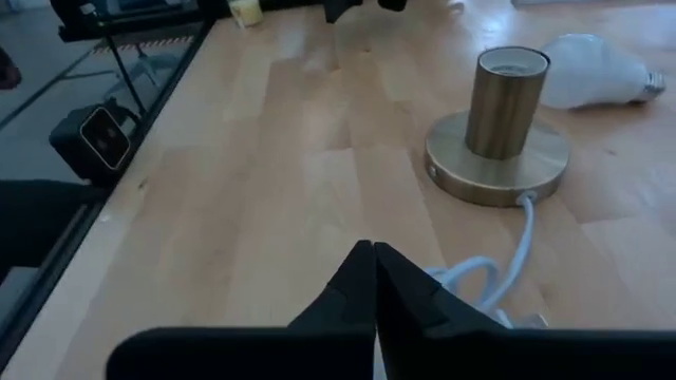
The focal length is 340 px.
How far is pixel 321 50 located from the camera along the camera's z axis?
0.450 metres

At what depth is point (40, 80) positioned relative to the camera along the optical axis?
231.2 centimetres

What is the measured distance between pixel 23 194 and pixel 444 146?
0.353 m

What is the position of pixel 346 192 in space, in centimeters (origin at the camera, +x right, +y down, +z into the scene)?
(0.5, 0.1, 25.0)

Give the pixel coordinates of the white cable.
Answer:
(523, 238)

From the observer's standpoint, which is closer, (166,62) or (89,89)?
(166,62)

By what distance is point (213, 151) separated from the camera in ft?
1.012

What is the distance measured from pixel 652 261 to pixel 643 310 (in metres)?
0.034

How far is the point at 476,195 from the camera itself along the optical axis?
0.222 meters

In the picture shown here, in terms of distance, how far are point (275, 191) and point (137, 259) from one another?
101 millimetres

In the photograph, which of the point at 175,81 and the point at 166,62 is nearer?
the point at 175,81

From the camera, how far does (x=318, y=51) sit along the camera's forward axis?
448 millimetres

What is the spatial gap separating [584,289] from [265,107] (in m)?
0.304

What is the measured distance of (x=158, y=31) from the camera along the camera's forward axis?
0.610m

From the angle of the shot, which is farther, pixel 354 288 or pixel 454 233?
pixel 454 233

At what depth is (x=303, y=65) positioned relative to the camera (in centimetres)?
42.0

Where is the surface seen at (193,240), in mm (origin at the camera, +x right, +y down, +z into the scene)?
(-99, 33, 233)

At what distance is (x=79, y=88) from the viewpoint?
2.233 meters
